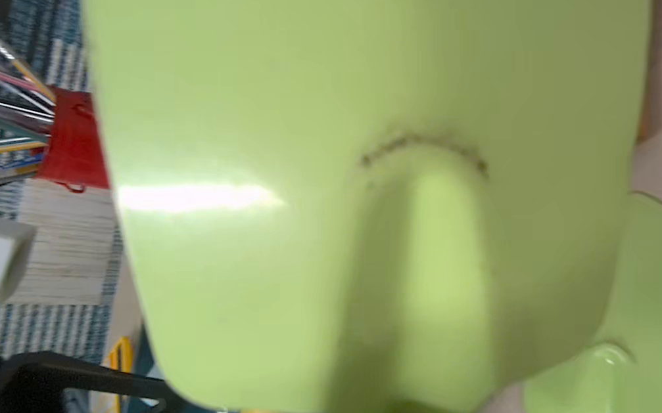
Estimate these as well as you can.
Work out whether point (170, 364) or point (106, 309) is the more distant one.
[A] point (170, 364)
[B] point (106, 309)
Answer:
[B]
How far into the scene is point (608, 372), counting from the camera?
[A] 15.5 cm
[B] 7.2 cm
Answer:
[A]
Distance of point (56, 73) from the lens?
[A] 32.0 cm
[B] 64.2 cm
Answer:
[B]
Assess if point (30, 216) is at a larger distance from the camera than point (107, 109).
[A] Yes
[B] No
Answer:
[A]
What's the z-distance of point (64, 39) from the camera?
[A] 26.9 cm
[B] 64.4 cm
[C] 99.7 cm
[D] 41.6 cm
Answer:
[B]
